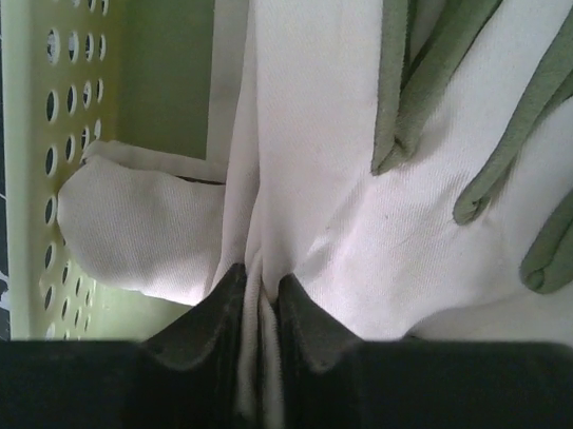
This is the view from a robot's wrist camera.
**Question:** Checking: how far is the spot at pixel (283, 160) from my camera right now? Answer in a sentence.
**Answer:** Along the camera's viewing axis, the spot at pixel (283, 160) is 11.9 centimetres out.

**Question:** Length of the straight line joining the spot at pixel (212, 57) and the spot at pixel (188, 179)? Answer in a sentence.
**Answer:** The estimated distance from the spot at pixel (188, 179) to the spot at pixel (212, 57) is 4.9 centimetres.

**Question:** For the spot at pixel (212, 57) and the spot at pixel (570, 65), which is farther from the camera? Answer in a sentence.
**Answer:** In terms of distance to the camera, between the spot at pixel (212, 57) and the spot at pixel (570, 65) the larger belongs to the spot at pixel (212, 57).

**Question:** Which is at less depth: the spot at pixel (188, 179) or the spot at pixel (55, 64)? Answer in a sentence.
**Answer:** Of the two, the spot at pixel (188, 179) and the spot at pixel (55, 64), the one nearest the camera is the spot at pixel (55, 64).

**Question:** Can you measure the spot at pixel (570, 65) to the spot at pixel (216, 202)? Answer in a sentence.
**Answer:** The distance from the spot at pixel (570, 65) to the spot at pixel (216, 202) is 11.4 centimetres.

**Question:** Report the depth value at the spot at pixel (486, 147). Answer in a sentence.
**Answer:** Seen from the camera, the spot at pixel (486, 147) lies at a depth of 12.5 centimetres.

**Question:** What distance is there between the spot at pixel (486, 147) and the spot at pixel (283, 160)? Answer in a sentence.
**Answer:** In the real scene, the spot at pixel (486, 147) and the spot at pixel (283, 160) are separated by 6.0 centimetres, point to point.

